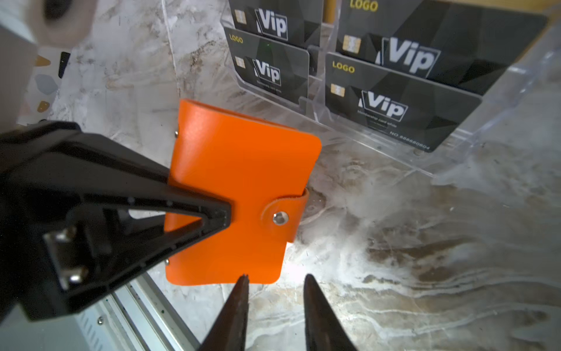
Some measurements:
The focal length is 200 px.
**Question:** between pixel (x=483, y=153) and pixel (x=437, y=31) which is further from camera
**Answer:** My answer is pixel (x=483, y=153).

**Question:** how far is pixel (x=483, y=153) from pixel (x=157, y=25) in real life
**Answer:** Looks like 16 inches.

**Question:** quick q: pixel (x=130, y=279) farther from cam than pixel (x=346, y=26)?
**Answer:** No

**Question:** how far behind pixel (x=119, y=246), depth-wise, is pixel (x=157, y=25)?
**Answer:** Pixel (x=157, y=25) sits 7 inches further back.

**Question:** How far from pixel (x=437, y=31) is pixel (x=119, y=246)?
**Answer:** roughly 7 inches

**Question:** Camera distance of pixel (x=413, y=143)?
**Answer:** That's 6 inches.

